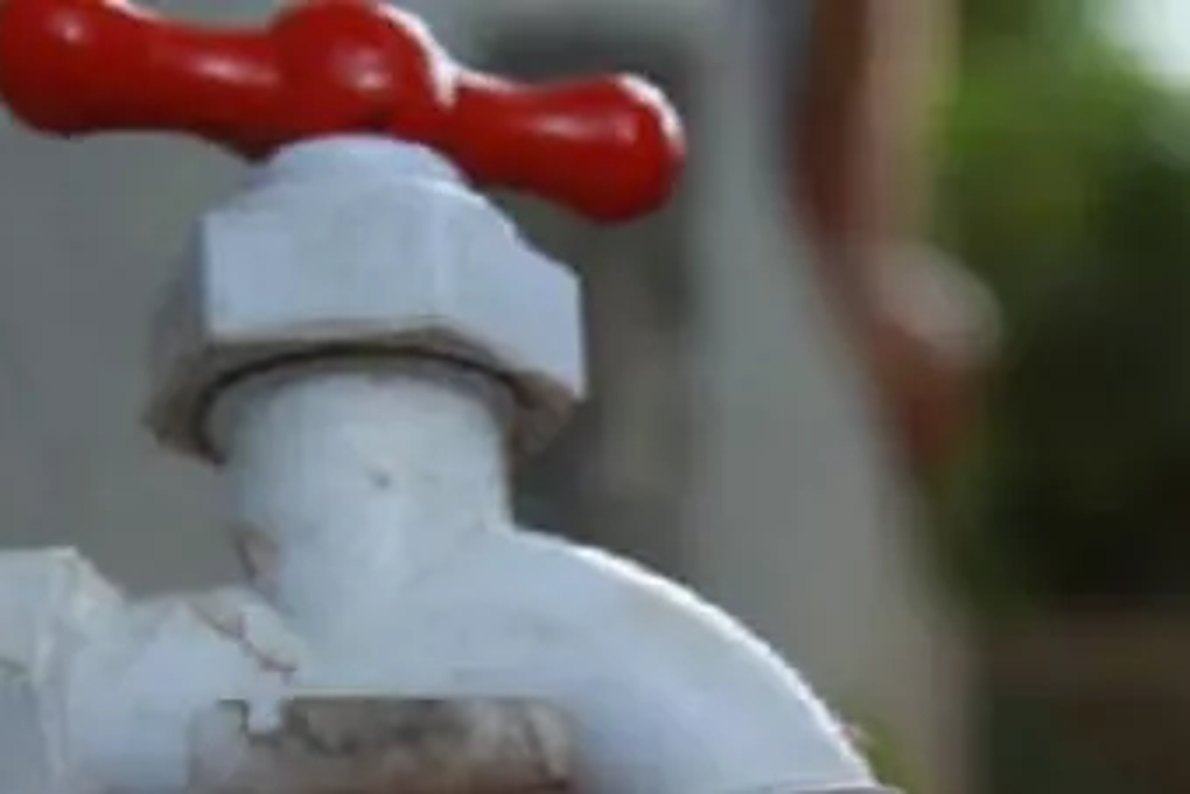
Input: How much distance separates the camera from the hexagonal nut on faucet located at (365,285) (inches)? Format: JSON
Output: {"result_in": 16.6}
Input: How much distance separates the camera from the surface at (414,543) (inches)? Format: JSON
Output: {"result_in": 16.9}
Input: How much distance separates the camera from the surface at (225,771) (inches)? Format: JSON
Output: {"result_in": 16.6}
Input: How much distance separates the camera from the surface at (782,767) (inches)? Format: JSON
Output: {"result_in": 16.6}
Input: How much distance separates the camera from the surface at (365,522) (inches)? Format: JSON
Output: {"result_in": 16.8}
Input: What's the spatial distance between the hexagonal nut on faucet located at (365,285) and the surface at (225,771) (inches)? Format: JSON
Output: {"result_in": 1.6}
